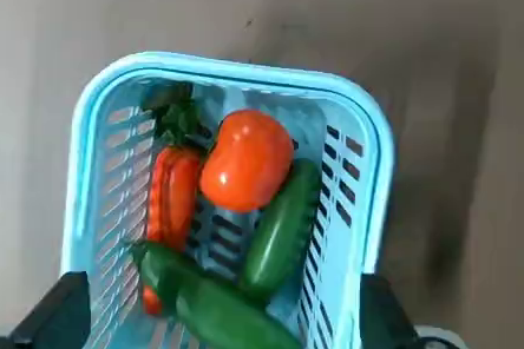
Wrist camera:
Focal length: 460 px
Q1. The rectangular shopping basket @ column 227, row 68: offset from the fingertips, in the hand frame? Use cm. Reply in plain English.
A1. 0.7 cm to the left, 6.9 cm up and 12.8 cm forward in the gripper frame.

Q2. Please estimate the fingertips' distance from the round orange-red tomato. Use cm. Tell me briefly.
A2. 20.4 cm in a straight line.

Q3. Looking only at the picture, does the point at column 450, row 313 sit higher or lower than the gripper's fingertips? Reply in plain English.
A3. In the picture, the point at column 450, row 313 appears lower than the gripper's fingertips.

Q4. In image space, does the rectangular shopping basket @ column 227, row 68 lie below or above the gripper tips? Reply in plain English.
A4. In the picture, the rectangular shopping basket @ column 227, row 68 is above the gripper tips.

